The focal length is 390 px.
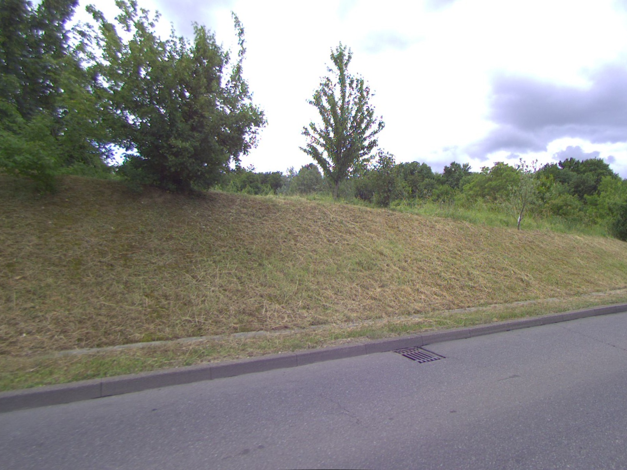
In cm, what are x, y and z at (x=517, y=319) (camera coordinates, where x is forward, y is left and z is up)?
(666, -361, -143)

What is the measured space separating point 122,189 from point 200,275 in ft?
10.1

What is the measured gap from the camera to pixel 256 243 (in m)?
8.06

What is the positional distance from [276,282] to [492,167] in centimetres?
6574

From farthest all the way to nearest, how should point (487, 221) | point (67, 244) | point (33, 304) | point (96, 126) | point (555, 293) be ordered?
point (487, 221) → point (555, 293) → point (96, 126) → point (67, 244) → point (33, 304)

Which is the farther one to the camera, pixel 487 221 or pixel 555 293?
pixel 487 221

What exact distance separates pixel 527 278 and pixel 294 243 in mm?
6623

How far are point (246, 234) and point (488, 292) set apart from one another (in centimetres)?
570

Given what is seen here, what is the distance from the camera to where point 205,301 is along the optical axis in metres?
6.16

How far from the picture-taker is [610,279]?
12379mm

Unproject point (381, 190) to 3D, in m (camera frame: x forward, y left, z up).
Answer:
(12.96, -2.30, 1.43)

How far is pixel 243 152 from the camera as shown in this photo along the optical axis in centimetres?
1022

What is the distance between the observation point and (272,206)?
380 inches

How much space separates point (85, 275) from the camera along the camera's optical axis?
236 inches

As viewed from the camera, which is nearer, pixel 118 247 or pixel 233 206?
pixel 118 247

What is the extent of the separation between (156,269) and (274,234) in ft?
9.09

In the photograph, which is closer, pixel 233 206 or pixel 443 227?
pixel 233 206

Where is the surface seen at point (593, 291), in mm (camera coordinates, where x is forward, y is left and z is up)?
(10216, -7663, -1482)

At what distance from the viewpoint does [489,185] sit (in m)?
62.4

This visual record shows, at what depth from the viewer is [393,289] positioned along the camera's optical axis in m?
7.85

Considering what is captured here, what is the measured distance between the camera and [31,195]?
7.27m

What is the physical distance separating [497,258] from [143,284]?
9.39m

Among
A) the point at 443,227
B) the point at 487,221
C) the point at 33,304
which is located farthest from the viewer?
the point at 487,221
